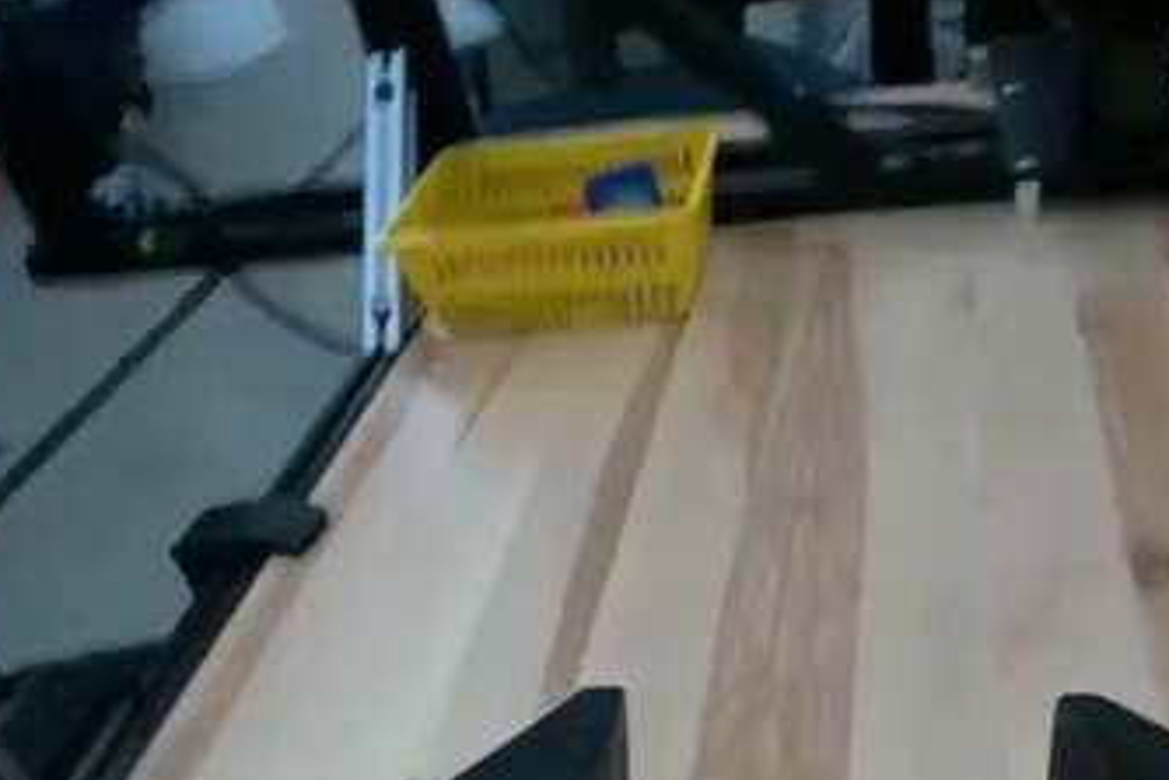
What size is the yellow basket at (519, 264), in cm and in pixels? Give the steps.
Real size: about 15.0 cm
Edges: (386, 243), (707, 220)
Size in pixels = sqrt((707 - 386)^2 + (243 - 220)^2) = 322 px
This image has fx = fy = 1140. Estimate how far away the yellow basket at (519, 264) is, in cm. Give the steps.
Distance = focal length * real size / size in pixels = 1140 * 15.0 / 322 = 53.1 cm
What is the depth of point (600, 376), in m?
0.510
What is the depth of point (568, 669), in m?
0.369
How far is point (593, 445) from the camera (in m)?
0.468
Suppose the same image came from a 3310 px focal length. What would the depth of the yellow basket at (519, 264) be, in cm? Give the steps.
Distance = focal length * real size / size in pixels = 3310 * 15.0 / 322 = 154.2 cm
